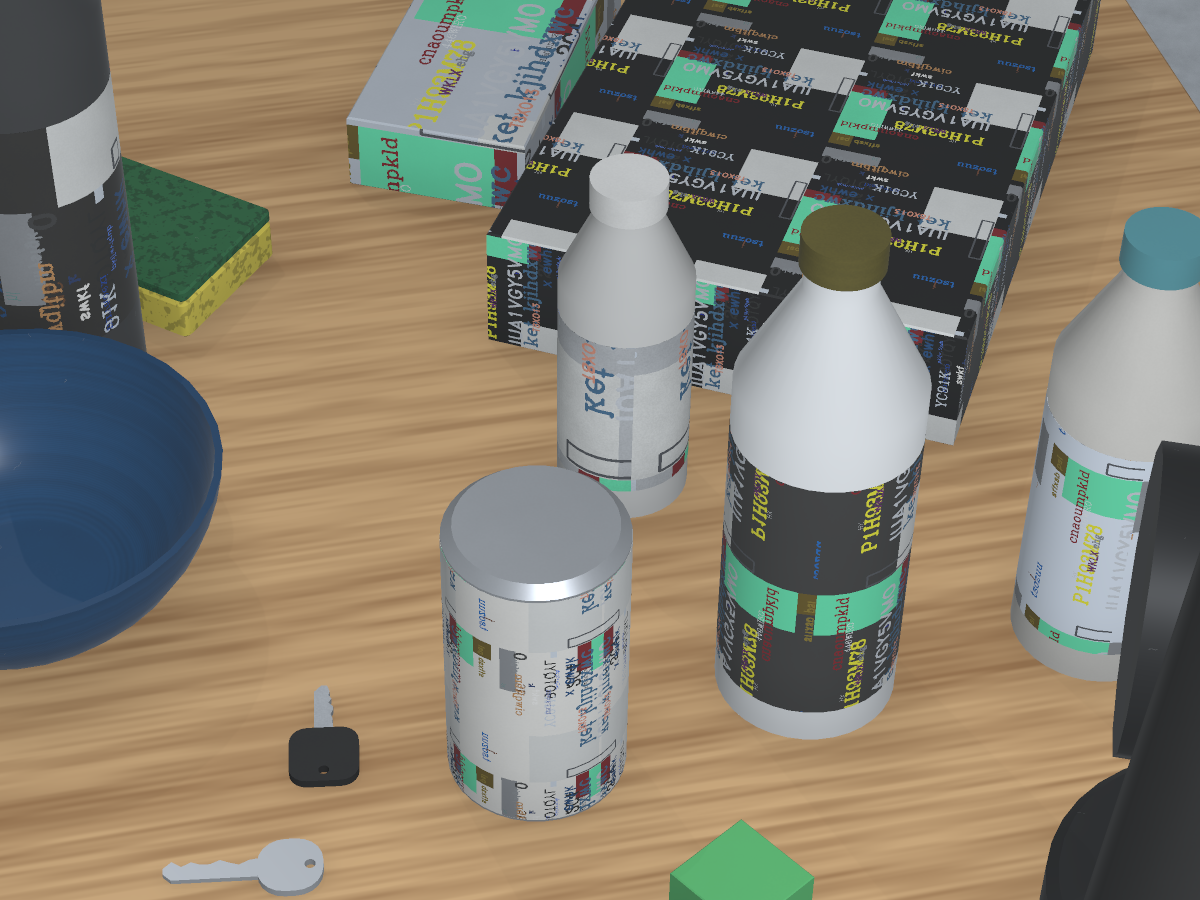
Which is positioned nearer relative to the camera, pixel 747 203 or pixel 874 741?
pixel 874 741

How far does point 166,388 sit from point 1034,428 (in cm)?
36.2

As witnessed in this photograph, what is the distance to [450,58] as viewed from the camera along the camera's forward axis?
127.7 centimetres

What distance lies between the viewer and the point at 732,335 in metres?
1.139

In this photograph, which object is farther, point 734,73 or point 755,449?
point 734,73

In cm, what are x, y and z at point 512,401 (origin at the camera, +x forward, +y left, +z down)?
(115.7, 3.7, -2.1)

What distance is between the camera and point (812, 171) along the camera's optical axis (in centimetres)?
118.0

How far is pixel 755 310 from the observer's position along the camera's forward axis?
44.32 inches

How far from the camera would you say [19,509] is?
1096 mm

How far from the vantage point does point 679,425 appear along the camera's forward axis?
1.086m

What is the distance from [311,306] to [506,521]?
11.90 inches

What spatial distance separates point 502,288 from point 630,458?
0.396ft

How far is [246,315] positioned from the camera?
1.196 m

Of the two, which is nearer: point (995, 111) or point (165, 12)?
point (995, 111)

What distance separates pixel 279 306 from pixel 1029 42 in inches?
14.38

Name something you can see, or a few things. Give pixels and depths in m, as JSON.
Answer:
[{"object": "key", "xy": [269, 869], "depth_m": 0.967}]

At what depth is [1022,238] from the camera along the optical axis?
1.225 metres

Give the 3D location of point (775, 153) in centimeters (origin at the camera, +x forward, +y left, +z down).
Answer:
(119.0, -7.7, -12.9)
